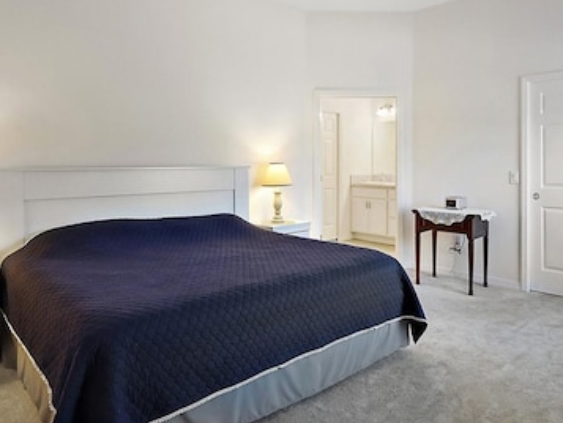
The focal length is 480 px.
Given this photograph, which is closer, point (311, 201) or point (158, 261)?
point (158, 261)

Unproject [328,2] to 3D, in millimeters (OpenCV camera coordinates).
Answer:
(487, -2141, 4695)

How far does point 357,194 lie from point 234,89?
321 centimetres

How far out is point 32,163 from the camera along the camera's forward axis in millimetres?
3538

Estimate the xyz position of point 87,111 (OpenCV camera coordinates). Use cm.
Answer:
(-144, -77, 375)

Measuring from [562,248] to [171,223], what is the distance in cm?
332

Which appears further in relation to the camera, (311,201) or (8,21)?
(311,201)

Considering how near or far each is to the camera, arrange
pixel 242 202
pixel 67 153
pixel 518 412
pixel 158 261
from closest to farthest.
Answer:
pixel 518 412
pixel 158 261
pixel 67 153
pixel 242 202

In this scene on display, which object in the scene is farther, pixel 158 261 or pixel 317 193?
pixel 317 193

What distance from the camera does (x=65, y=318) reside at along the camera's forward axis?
81.3 inches

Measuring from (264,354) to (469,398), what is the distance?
1.08 metres

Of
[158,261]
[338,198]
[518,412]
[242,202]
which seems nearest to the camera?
[518,412]

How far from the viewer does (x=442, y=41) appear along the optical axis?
4.70 m

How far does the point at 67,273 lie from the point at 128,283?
1.37 feet

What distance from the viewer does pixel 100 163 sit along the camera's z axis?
3.84 metres

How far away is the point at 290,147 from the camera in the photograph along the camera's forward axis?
501 centimetres

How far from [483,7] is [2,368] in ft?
15.6

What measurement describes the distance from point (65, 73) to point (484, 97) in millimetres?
3652

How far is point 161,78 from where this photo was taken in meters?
4.09

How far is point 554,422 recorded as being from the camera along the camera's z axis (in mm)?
2161

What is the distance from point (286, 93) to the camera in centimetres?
491

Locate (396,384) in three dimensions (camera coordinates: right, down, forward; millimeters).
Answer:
(628, 919, 2617)

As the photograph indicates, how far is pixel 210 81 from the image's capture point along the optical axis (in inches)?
173
